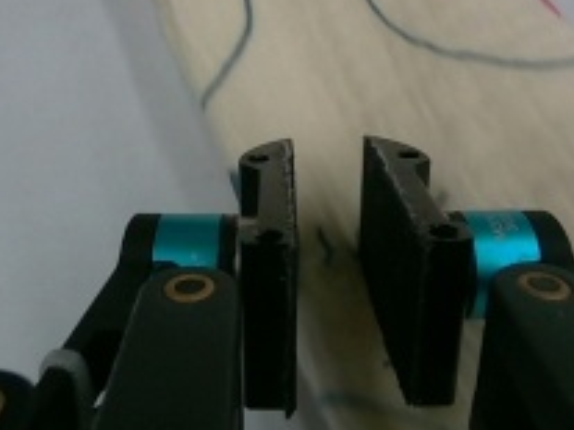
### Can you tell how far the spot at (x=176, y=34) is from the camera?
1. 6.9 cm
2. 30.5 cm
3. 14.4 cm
3. 14.4 cm

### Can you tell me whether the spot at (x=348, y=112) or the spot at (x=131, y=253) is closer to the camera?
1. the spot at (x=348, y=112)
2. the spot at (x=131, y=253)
2. the spot at (x=131, y=253)

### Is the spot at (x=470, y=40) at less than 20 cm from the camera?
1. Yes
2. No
1. Yes

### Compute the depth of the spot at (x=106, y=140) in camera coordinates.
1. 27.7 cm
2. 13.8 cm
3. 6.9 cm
2. 13.8 cm

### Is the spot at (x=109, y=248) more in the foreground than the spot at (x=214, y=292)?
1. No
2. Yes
1. No

